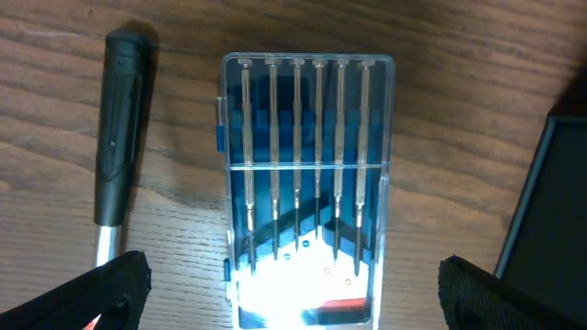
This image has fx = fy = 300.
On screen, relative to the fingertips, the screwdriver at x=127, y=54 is higher.
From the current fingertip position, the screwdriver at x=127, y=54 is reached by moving 6.7 cm to the left, 6.0 cm up and 5.5 cm forward.
